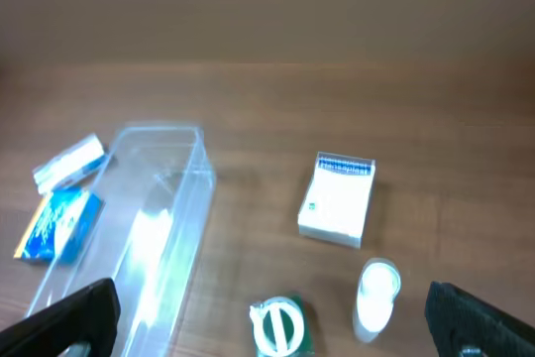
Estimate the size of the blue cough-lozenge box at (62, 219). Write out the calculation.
Real size ~ 11.5 cm
Endpoints: (42, 261), (79, 188)
Apparent size = sqrt((79 - 42)**2 + (261 - 188)**2) = 82 px
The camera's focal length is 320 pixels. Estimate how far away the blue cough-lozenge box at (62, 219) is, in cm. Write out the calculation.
Depth = focal length * real size / apparent size = 320 * 11.5 / 82 = 44.9 cm
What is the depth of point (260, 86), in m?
0.612
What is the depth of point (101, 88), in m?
0.694
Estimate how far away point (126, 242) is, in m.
0.473
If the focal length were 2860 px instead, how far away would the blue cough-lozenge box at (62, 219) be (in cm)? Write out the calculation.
Depth = focal length * real size / apparent size = 2860 * 11.5 / 82 = 401.1 cm
